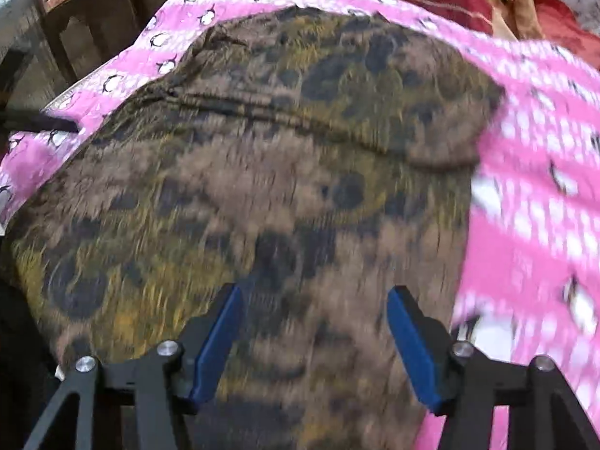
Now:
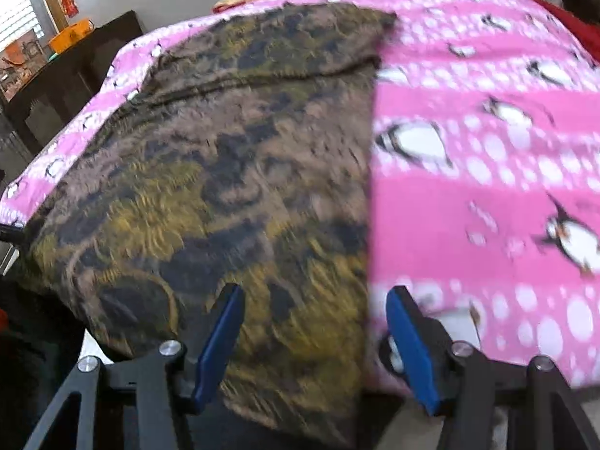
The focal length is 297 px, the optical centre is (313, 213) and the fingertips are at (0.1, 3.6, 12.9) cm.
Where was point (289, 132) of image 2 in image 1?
[352, 268]
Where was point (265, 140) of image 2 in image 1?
[319, 270]
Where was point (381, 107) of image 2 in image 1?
[469, 266]
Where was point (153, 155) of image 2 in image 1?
[170, 209]
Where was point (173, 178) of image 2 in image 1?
[192, 277]
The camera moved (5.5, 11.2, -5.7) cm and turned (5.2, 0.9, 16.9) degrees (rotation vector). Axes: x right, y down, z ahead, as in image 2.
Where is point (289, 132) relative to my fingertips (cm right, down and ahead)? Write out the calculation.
In image 1: (352, 268)
Lens distortion: small
With the camera's turn undone = (352, 268) rotated by (-5.2, -0.9, -16.9) degrees = (367, 282)
Shift in y = 282 - 132 = 150 px
Pixels from centre = 282 - 213 = 69 px
Depth = (focal length * move down - pixels from centre * move ahead) / shift = (297 * 11.2 - 69 * (-5.7)) / 150 = (3326.4 - (-393.3)) / 150 = 3719.7 / 150 = 24.8 cm
Right of the camera: about -2.1 cm
Down from the camera: about -6.9 cm
Offset = (right, down, depth) - fingertips = (-2.1, -6.9, 24.8) - (0.1, 3.6, 12.9) = (-2.2, -10.5, 11.9) cm
If I closed now, would that point be between the fingertips? no
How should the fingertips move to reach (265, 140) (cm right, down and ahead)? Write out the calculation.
In image 1: (319, 270)
Lens distortion: small
With the camera's turn undone = (319, 270) rotated by (-5.2, -0.9, -16.9) degrees = (335, 294)
Shift in y = 294 - 140 = 154 px
Pixels from centre = 294 - 213 = 81 px
Depth = (focal length * move down - pixels from centre * move ahead) / shift = (297 * 11.2 - 81 * (-5.7)) / 154 = (3326.4 - (-461.7)) / 154 = 3788.1 / 154 = 24.6 cm
Right of the camera: about -4.1 cm
Down from the camera: about -6.2 cm
Offset = (right, down, depth) - fingertips = (-4.1, -6.2, 24.6) - (0.1, 3.6, 12.9) = (-4.2, -9.8, 11.7) cm
If I closed now, would that point be between the fingertips? no
